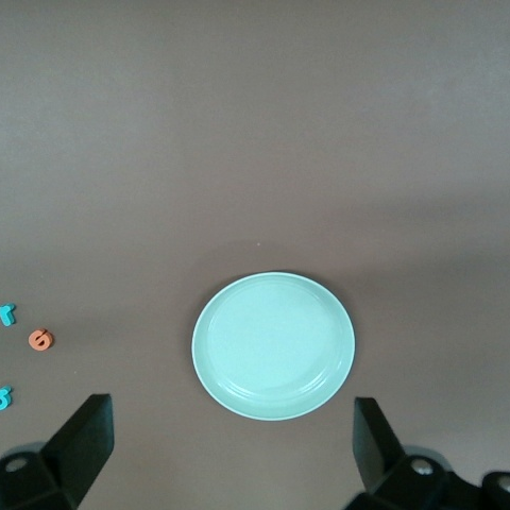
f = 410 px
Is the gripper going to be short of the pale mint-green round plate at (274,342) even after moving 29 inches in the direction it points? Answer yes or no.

No

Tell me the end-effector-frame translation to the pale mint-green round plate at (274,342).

1.1 inches to the right, then 3.5 inches down, then 13.7 inches forward

